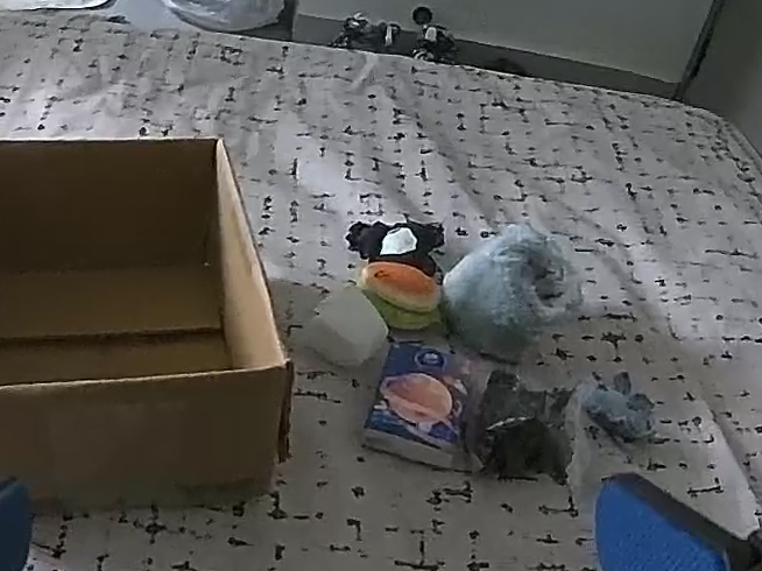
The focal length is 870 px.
### Is the fluffy blue-grey plush located at (x=506, y=291) narrow enough to fit in the gripper, which opens to 10 cm? Write 1 for yes and 0 for no.
1

### The cardboard box located at (x=111, y=344): which way does the fluffy blue-grey plush located at (x=506, y=291) have to move to get there, right or left?
Left.

